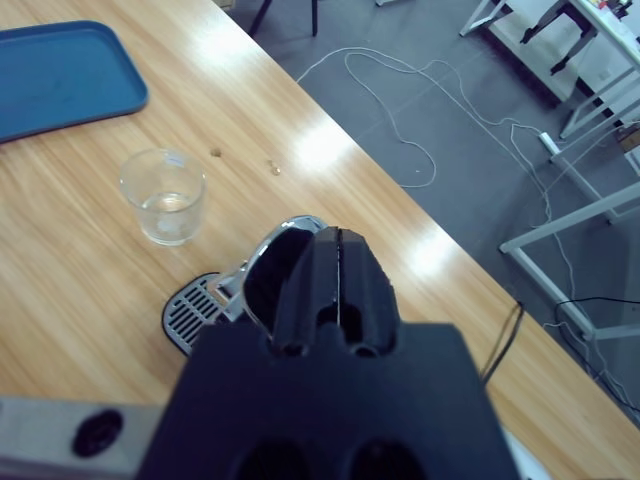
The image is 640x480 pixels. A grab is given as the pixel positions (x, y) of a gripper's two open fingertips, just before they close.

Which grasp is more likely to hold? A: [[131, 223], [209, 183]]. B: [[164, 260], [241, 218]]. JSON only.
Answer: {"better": "A", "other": "misses"}

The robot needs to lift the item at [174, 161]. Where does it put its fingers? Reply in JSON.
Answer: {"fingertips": [[114, 194], [213, 189]]}

